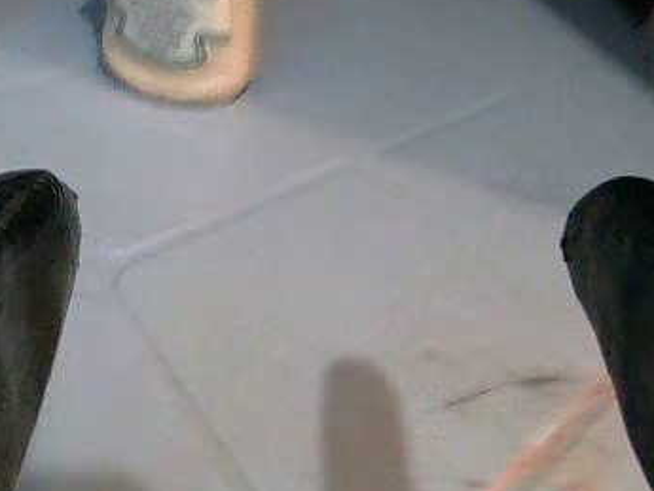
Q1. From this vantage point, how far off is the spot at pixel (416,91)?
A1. 32.7 cm, roughly.

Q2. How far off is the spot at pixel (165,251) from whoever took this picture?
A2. 21.0 cm or so.

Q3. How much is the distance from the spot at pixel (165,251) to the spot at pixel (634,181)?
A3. Roughly 14.1 cm in a straight line.

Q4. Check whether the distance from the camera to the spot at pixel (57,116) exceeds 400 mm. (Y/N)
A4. N

